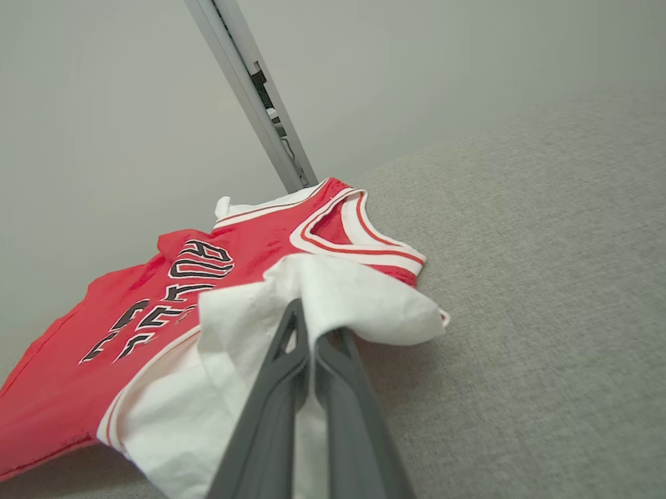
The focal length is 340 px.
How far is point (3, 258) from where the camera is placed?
29.02 inches

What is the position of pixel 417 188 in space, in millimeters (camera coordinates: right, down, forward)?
(75, -54, 316)

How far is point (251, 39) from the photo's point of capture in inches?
22.92

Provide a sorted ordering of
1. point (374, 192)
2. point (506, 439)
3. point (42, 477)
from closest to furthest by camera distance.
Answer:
point (506, 439), point (42, 477), point (374, 192)

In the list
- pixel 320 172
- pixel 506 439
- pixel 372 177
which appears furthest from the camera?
pixel 320 172

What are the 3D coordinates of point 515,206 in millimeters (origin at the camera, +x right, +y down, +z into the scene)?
(122, -29, 242)

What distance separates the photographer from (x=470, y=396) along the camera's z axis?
14.8 centimetres

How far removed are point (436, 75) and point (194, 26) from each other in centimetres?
41.1

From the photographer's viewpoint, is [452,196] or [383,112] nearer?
[452,196]

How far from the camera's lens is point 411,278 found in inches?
8.30

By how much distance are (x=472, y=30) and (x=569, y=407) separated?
63.0 centimetres

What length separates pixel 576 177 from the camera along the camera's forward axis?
245 millimetres

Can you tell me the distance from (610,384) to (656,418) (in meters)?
0.017

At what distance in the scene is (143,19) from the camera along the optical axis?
547 millimetres

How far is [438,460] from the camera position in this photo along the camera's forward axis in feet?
0.434

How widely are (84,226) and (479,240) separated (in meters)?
0.805

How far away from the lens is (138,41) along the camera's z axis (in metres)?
0.561

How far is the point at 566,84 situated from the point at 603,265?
604 mm

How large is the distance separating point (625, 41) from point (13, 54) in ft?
3.370

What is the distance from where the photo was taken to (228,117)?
0.633 meters

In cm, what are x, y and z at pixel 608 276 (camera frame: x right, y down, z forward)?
(13.4, 1.4, 17.3)

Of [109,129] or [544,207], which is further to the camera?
[109,129]

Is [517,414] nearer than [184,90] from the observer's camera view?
Yes
